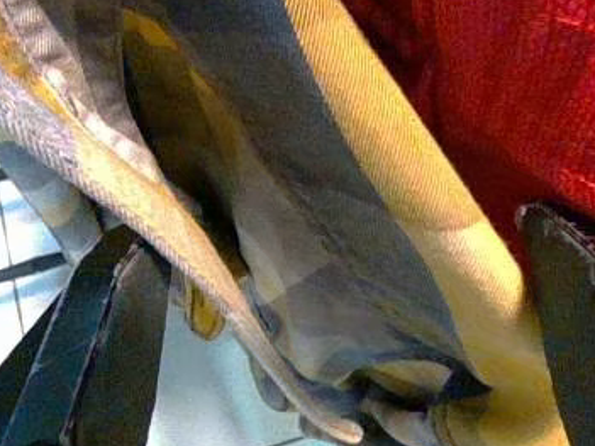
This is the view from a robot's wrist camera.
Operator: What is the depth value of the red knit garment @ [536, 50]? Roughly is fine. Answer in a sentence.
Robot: Looking through the camera, the red knit garment @ [536, 50] is about 79 millimeters away.
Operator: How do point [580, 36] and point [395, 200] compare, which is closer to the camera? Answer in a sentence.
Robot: Of point [580, 36] and point [395, 200], the shallower in depth is point [580, 36].
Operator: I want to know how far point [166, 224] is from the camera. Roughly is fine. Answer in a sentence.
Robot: Point [166, 224] lies at roughly 99 millimeters from the camera.
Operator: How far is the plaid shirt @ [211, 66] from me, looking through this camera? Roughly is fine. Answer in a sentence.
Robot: In camera coordinates, the plaid shirt @ [211, 66] has a depth of 107 millimeters.
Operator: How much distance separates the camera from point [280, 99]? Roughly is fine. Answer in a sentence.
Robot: From the lens, point [280, 99] is about 96 millimeters away.
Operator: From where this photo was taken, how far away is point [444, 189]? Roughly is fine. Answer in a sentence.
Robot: Point [444, 189] appears at a camera distance of 93 millimeters.
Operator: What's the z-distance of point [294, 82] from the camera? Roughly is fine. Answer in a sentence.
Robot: From where the picture was taken, point [294, 82] is about 91 millimeters away.
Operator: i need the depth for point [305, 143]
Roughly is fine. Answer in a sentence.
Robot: The camera sees point [305, 143] at a depth of 101 millimeters.
